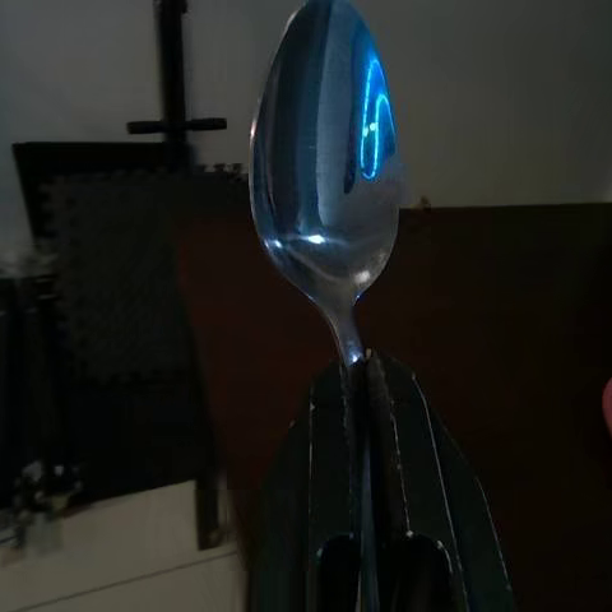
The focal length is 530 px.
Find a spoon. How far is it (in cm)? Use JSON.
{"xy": [327, 184], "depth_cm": 12.0}
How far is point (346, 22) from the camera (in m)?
0.12
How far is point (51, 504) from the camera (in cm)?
102.0
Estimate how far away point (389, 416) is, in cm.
8.3
